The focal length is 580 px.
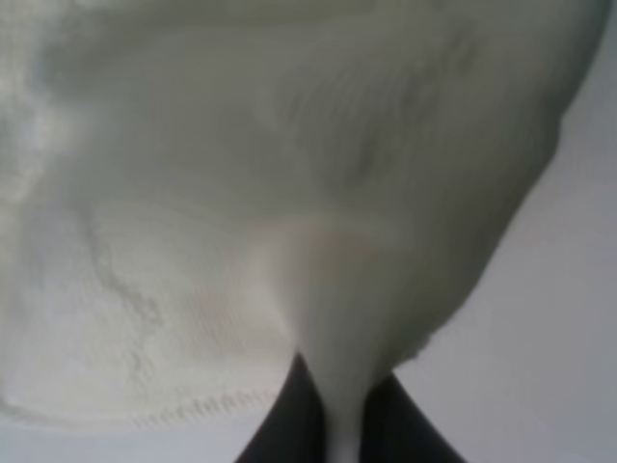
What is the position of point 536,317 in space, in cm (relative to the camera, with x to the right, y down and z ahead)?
(5.7, 2.2, 14.7)

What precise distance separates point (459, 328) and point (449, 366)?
0.011m

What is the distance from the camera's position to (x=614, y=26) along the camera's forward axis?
12.8 cm

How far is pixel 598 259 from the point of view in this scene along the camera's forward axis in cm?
14.1

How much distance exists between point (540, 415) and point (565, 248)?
0.046 metres

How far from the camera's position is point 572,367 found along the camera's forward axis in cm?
15.0

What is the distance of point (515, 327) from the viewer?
0.148m

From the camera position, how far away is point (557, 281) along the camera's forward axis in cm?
14.4

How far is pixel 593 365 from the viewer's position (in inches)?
5.89

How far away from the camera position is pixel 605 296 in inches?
5.67

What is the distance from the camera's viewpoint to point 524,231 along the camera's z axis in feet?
0.464

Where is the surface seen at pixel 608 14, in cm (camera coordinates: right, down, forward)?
(6.5, -4.6, 12.8)

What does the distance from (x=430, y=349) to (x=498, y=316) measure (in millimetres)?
19

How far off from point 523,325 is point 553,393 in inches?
0.83

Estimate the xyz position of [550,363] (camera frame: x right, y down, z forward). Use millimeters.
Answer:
(62, 34, 150)

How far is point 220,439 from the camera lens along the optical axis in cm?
16.5

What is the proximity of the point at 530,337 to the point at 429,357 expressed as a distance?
2.6cm

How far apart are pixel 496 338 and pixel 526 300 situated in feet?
0.040
